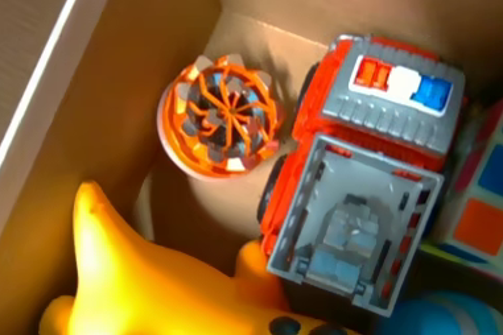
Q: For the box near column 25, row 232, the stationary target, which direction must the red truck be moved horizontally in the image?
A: left
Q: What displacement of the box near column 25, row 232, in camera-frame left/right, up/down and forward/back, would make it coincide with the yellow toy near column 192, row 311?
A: 2.1 inches right / 1.0 inches down / 0.1 inches forward
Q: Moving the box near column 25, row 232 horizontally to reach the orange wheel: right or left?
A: right
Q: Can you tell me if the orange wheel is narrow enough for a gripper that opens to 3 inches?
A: yes
